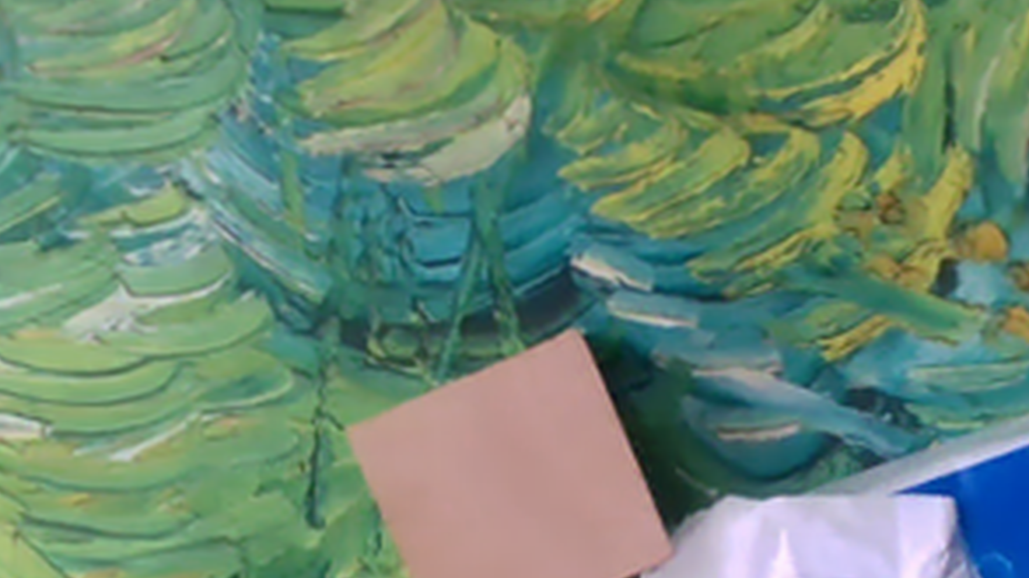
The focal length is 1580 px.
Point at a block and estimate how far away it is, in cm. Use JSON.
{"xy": [502, 464], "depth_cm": 36.9}
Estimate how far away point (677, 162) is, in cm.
41.9
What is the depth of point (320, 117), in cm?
42.0
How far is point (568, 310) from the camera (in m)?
0.421
